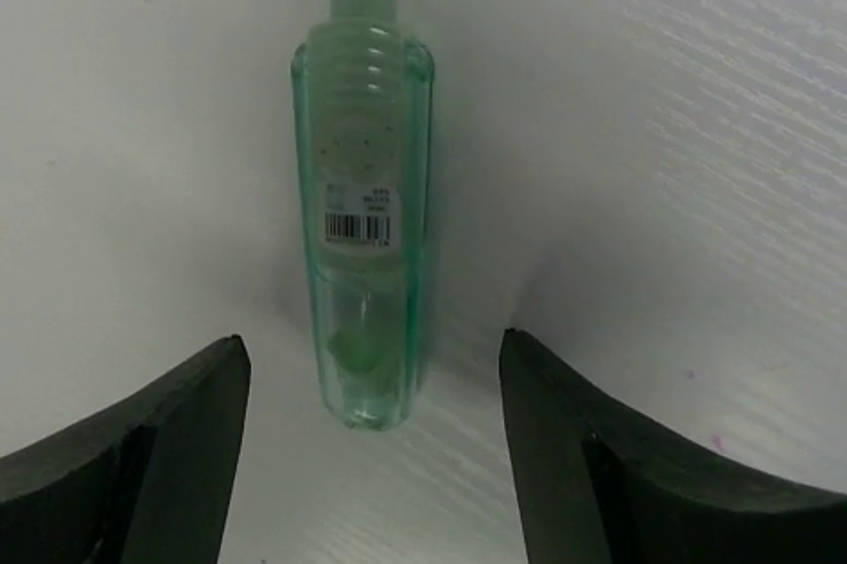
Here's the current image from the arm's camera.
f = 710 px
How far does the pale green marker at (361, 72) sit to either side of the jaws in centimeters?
Something like 0.1 cm left.
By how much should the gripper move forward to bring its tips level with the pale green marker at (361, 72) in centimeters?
2.4 cm from the fingertips.
